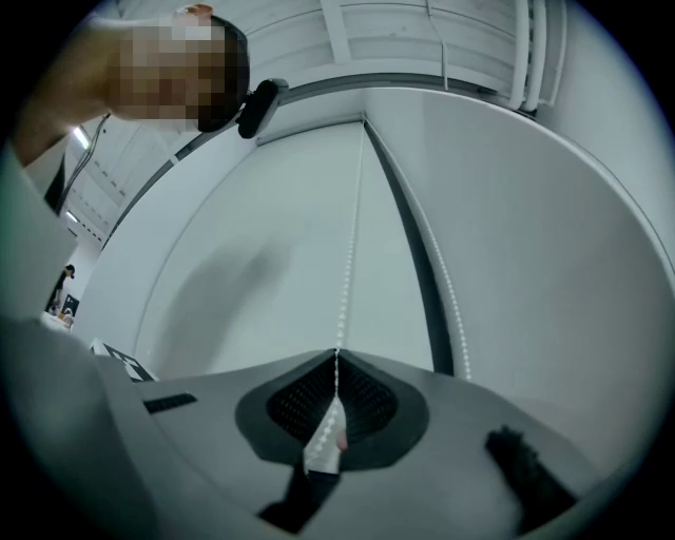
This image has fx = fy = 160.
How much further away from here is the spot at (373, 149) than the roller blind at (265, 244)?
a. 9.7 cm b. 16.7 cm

b. 16.7 cm

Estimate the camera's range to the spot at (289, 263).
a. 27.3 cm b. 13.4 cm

a. 27.3 cm

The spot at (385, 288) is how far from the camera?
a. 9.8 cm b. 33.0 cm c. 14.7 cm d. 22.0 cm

d. 22.0 cm

